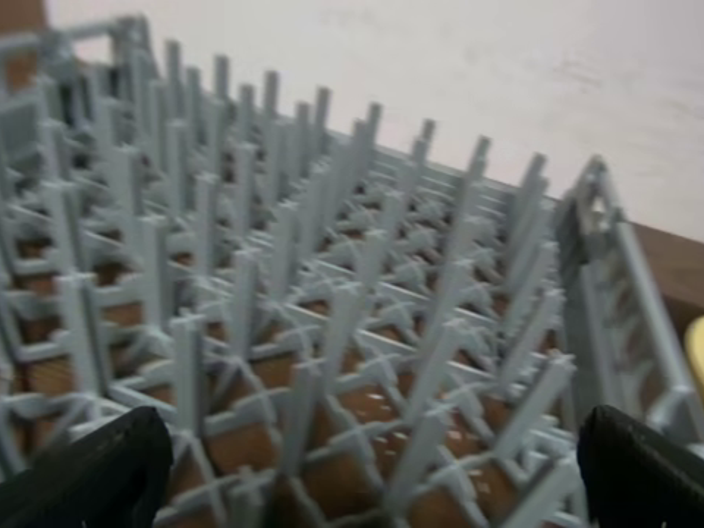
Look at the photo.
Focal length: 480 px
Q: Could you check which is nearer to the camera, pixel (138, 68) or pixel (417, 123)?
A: Pixel (138, 68).
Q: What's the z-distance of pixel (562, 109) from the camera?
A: 21 inches.
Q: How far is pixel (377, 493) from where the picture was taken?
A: 9 inches.
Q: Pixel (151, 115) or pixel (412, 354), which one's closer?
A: Pixel (412, 354).
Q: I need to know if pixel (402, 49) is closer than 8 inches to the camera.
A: No.
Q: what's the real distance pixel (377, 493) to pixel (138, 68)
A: 18 inches.
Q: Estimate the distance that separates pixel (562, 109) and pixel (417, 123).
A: 6 inches.
